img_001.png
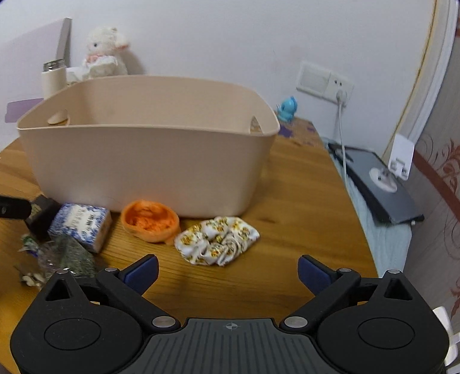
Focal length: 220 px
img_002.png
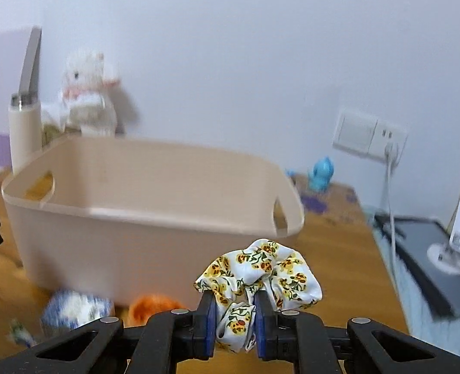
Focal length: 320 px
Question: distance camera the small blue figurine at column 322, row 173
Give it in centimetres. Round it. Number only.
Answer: 67

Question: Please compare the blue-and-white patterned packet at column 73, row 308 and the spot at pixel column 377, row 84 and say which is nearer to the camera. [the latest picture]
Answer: blue-and-white patterned packet at column 73, row 308

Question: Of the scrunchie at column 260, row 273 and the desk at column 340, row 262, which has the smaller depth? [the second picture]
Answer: scrunchie

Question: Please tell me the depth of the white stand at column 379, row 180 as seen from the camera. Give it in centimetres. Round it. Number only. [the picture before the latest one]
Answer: 52

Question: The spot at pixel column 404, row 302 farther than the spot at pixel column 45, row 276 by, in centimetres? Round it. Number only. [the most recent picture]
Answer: 21

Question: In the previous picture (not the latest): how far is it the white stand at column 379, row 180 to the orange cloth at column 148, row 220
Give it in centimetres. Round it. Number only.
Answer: 59

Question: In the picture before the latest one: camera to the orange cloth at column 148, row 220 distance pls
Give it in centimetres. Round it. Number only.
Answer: 22

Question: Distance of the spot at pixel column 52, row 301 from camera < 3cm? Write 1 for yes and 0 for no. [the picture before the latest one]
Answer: 0

